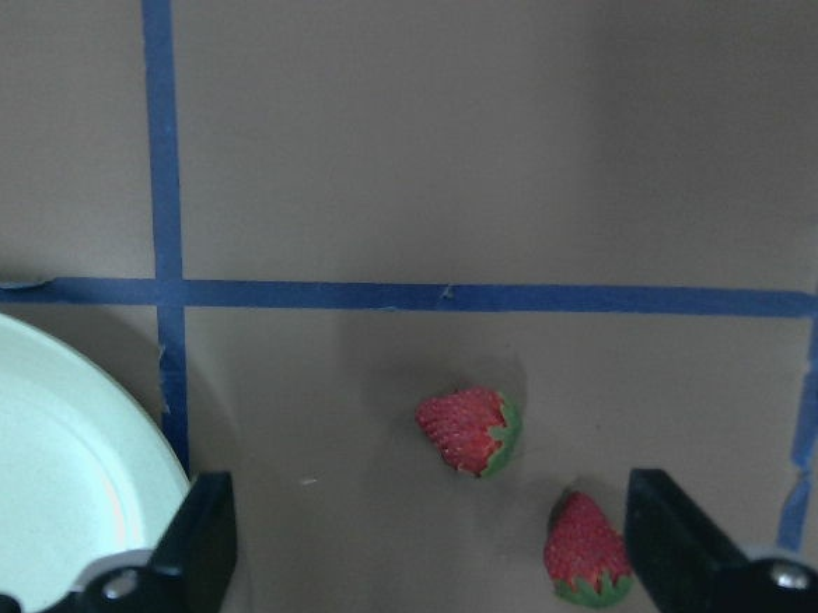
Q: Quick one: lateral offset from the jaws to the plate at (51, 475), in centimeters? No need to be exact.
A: left: 14 centimeters
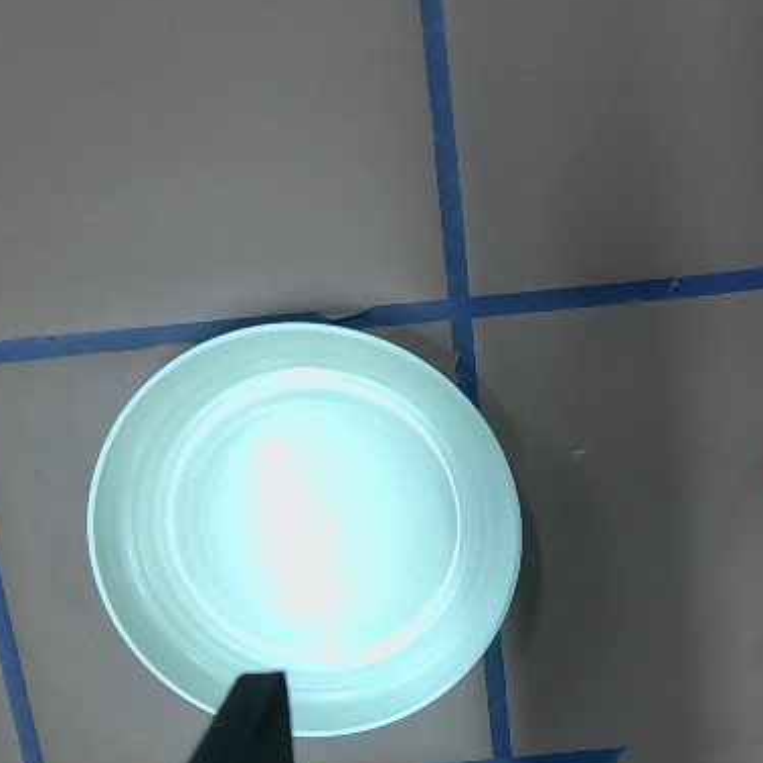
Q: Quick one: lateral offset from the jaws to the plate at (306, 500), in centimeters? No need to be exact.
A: left: 11 centimeters
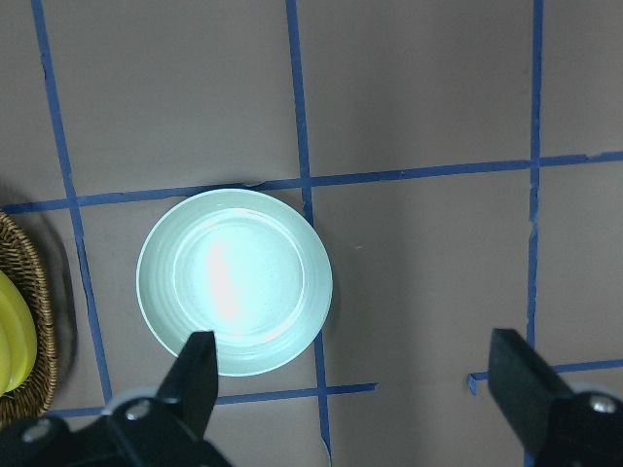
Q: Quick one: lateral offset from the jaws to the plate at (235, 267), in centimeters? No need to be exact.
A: left: 11 centimeters
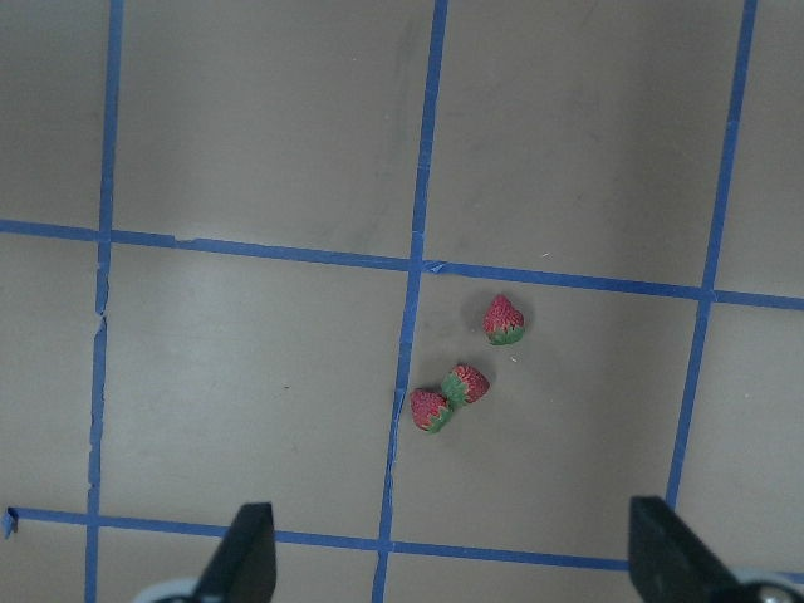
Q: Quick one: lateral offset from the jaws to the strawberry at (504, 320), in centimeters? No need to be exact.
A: right: 6 centimeters
